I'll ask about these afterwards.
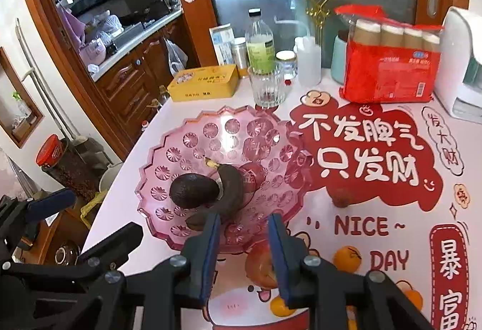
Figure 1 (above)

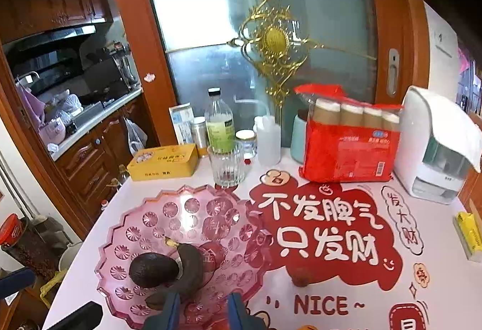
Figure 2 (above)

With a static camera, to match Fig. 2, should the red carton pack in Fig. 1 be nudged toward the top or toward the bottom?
toward the bottom

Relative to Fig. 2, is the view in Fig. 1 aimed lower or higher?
lower

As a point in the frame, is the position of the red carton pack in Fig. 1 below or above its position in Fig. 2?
above

